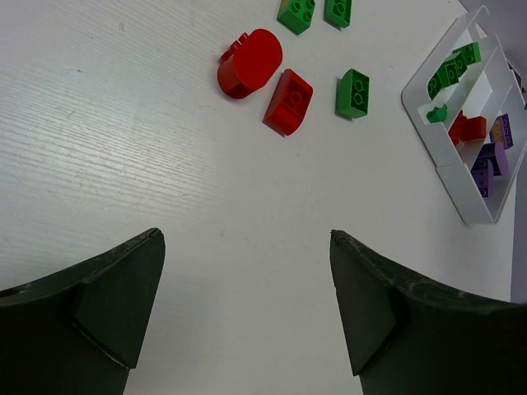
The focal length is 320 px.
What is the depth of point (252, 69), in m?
0.28
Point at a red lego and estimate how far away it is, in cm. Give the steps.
Location: (293, 92)
Edge pixels: (278, 131), (300, 77)
Size in the image = √((300 - 278)² + (131 - 77)²) = 58 px
Actual size ≈ 5.9 cm
Distance = focal length × actual size / size in the image = 320 × 5.9 / 58 = 32.6 cm
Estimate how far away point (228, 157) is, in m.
0.30
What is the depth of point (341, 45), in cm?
39.4
